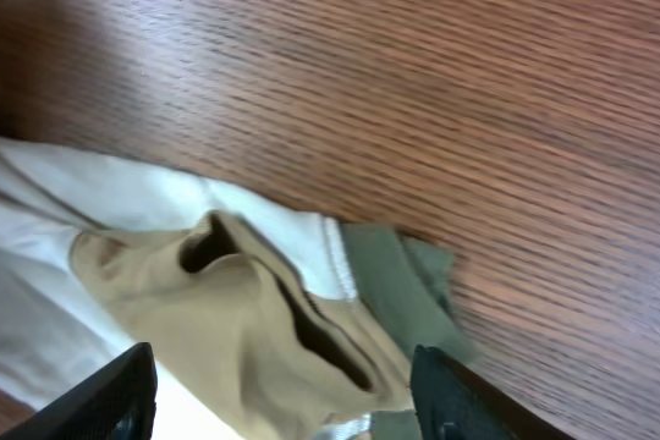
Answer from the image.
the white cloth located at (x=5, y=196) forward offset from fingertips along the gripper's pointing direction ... 2.3 inches
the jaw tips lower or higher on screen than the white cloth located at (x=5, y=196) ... lower
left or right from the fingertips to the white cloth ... left
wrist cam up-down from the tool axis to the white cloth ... up 0.8 inches
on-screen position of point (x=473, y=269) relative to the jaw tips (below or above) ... above
